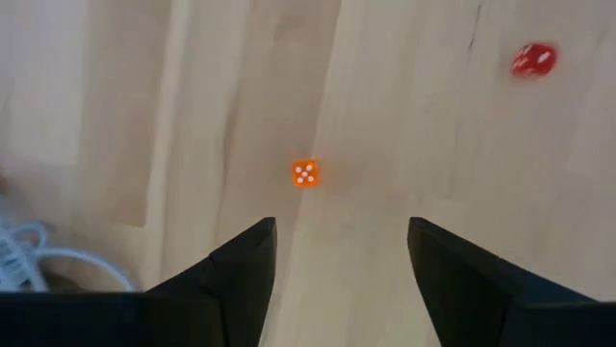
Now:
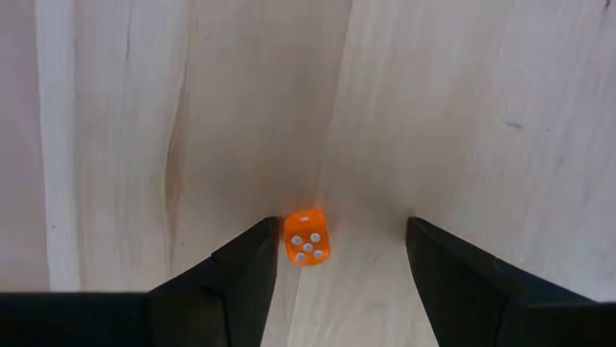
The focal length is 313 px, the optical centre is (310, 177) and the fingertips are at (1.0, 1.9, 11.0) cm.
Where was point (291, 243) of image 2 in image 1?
[295, 172]
